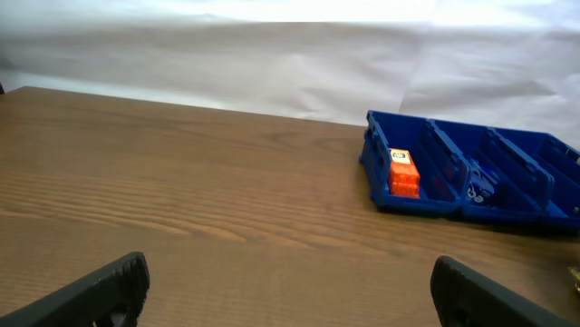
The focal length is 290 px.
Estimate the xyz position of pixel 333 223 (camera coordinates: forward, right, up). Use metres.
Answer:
(0.361, 0.061, -0.073)

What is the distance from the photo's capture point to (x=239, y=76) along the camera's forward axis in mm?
586

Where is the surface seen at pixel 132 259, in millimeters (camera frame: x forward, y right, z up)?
(92, -47, -30)

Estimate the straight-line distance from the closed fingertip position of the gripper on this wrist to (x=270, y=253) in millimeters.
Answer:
224

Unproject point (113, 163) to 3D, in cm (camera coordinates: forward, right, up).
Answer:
(41.9, -24.4, 0.2)

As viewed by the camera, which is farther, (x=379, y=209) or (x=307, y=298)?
(x=379, y=209)

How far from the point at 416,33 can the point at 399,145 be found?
0.21m

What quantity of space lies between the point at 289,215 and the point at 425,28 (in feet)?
1.36

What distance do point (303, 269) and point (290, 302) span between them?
0.04m

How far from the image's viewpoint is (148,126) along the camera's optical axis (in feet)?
1.71

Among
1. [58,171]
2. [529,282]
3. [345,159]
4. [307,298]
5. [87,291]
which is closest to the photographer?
[87,291]

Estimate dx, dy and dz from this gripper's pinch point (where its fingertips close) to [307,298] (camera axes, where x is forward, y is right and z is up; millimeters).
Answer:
(176, 22, -89)

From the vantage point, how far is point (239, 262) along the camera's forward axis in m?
0.30

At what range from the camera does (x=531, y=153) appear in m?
0.49

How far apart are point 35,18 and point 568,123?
1.08 m

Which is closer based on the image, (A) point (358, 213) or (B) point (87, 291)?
(B) point (87, 291)

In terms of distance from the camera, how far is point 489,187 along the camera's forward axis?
15.85 inches

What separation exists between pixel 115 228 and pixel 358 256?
0.874ft

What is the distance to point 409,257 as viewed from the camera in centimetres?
32.8

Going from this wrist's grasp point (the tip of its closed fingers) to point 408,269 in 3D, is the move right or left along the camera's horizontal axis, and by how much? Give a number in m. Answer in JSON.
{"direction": "right", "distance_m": 0.133}

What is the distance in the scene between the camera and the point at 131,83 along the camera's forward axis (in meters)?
0.61

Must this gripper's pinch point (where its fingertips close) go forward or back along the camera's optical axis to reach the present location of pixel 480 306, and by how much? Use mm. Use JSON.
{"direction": "back", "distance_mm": 27}

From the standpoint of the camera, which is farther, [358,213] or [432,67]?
[432,67]

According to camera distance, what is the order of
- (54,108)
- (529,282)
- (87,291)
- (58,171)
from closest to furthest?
1. (87,291)
2. (529,282)
3. (58,171)
4. (54,108)

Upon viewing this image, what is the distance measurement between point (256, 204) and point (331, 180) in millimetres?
128

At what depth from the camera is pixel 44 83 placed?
2.025 feet

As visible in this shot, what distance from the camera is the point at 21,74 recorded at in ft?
2.00
